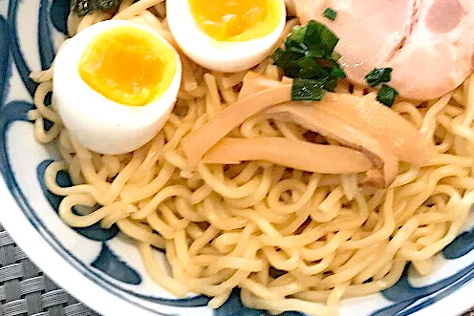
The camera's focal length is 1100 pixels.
the soft boiled egg half at (115, 84) grasp width = 0.044 metres.
distance camera to the sliced chashu pork at (397, 5) = 0.417 metres.
the soft boiled egg half at (115, 84) depth estimate = 0.387 metres.
